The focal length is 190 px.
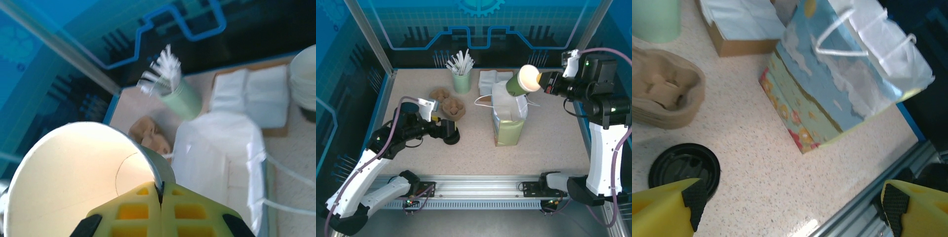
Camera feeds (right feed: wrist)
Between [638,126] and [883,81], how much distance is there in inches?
15.26

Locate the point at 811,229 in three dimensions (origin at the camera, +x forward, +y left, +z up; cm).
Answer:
(38.2, -4.2, -22.3)

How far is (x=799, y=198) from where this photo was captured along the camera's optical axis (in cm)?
39.8

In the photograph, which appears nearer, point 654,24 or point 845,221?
point 654,24

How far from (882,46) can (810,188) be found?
315 millimetres

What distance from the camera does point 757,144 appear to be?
16.03 inches

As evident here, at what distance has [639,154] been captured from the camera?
0.310 m

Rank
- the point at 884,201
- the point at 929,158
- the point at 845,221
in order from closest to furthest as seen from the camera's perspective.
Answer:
the point at 884,201 < the point at 845,221 < the point at 929,158

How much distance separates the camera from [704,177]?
290 millimetres

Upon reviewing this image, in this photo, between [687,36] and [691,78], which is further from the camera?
[687,36]

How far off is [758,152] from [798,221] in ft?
0.518

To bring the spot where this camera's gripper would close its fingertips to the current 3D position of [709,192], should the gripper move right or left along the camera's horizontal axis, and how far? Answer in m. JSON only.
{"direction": "left", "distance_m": 0.114}

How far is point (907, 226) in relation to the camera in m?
0.074

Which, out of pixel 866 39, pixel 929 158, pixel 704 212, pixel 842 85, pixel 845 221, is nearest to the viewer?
pixel 842 85

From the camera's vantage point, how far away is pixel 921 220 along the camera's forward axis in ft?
0.217

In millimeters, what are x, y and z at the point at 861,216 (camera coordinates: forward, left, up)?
(447, -167, -230)

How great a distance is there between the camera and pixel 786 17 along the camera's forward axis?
24.38 inches

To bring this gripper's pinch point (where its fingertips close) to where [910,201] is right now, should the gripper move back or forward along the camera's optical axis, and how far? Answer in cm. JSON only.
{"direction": "back", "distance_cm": 2.1}

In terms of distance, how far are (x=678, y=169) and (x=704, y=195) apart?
225mm

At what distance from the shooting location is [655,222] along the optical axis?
0.202 ft

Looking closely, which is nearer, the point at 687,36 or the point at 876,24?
the point at 876,24

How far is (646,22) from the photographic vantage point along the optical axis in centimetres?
35.9

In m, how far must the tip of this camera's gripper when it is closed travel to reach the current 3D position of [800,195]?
0.334

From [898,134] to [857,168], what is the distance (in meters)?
0.248

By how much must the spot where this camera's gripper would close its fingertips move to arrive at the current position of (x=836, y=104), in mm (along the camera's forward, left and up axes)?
(212, -73, 57)

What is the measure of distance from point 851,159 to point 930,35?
1.632 ft

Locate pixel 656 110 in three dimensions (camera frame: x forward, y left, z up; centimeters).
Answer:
(26.3, 18.5, 1.1)
